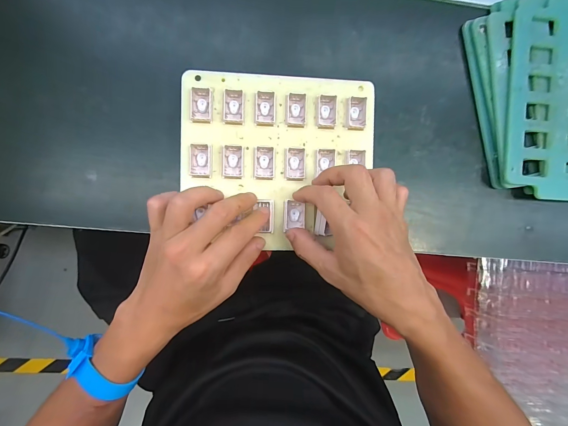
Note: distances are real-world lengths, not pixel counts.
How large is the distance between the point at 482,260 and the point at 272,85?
580 mm

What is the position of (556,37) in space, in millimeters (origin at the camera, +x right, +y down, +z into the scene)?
(311, -200, 344)

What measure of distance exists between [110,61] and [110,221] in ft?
0.556

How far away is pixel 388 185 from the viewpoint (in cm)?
24.5

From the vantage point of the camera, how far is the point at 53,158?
0.286 metres

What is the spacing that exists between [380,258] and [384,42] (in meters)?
0.263

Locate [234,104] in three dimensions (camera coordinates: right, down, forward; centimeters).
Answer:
(-5.2, -11.1, 28.7)

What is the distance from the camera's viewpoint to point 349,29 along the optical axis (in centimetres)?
33.4

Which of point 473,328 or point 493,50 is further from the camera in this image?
point 473,328

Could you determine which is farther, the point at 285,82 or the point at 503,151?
the point at 503,151

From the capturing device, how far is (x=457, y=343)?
0.252 metres

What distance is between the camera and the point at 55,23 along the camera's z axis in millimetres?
285

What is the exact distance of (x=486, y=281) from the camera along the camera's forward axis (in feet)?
1.964

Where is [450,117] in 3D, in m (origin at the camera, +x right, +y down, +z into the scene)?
(0.195, -0.112, 0.343)

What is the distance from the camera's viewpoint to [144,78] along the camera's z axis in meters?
0.294

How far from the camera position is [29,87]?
282 millimetres

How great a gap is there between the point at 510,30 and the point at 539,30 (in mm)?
33

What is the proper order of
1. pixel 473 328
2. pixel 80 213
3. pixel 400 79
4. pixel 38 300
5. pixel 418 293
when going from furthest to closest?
pixel 38 300 → pixel 473 328 → pixel 400 79 → pixel 80 213 → pixel 418 293

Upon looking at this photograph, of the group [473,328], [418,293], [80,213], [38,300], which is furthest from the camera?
[38,300]

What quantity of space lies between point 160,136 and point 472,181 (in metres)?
0.363

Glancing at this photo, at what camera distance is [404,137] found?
0.338 m
